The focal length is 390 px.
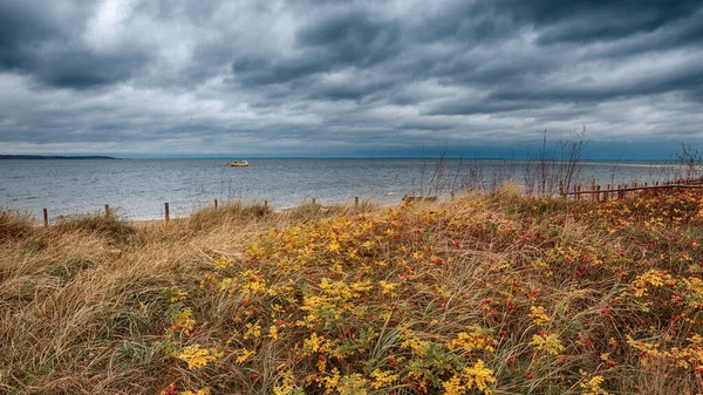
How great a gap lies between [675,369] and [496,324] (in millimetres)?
1202

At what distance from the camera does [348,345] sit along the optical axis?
2.76 meters

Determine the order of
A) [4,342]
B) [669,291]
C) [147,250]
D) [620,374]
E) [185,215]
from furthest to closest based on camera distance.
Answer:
[185,215] > [147,250] > [669,291] > [4,342] > [620,374]

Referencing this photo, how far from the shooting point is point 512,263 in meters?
4.20

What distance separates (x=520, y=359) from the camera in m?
3.03

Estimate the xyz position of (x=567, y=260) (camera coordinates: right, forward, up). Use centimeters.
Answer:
(244, 444, -71)

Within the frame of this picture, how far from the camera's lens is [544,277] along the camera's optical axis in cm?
426

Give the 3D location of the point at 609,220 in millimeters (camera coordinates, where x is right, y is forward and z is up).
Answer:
(4413, 6723, -400)

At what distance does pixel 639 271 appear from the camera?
434cm

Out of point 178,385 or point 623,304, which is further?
point 623,304

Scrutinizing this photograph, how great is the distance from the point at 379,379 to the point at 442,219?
10.8 feet

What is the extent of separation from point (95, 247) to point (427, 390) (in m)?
5.54

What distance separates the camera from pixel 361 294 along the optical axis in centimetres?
376

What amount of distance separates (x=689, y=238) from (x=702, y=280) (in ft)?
6.74

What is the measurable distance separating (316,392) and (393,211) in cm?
345

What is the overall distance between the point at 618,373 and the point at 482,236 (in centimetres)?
250

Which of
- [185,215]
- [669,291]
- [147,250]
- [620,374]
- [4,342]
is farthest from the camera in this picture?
[185,215]

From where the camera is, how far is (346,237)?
4.50 meters

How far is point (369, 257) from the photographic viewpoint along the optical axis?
15.2ft

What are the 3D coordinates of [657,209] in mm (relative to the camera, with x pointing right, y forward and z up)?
(6115, 7855, -234)

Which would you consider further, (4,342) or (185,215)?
(185,215)

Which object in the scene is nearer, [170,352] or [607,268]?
[170,352]

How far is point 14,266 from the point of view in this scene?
4762 mm
